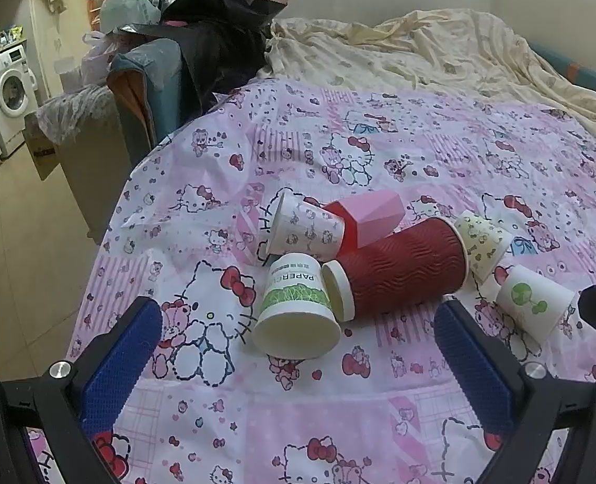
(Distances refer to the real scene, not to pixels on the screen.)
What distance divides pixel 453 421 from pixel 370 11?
1.68 m

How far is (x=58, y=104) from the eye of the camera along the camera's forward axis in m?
0.57

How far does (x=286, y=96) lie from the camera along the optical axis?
663 mm

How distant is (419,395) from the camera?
0.823 feet

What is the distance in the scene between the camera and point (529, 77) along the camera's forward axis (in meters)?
0.94

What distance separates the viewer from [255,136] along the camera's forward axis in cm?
53.2

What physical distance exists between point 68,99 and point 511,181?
96.8 centimetres

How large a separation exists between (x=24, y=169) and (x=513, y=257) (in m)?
2.47

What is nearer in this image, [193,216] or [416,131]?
[193,216]

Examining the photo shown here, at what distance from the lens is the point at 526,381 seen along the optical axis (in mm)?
61

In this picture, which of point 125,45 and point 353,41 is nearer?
point 125,45

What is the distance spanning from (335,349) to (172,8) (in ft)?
3.66

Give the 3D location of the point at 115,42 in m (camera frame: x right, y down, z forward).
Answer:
(-0.478, -0.501, 0.614)

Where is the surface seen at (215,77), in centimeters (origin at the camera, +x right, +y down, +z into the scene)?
(-25.5, -50.0, 87.1)

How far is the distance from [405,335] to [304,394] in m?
0.12

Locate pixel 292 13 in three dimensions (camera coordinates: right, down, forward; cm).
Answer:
(-2.6, -110.4, 128.4)

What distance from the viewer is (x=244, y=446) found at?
0.21 metres

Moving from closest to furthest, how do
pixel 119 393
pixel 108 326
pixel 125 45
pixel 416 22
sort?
pixel 119 393
pixel 108 326
pixel 125 45
pixel 416 22

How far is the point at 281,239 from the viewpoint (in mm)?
322

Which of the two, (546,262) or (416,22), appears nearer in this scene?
(546,262)

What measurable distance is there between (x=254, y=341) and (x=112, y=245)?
9.07 inches

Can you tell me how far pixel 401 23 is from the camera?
114.5 cm

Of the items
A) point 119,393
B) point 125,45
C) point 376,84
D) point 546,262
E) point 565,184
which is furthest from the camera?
point 376,84
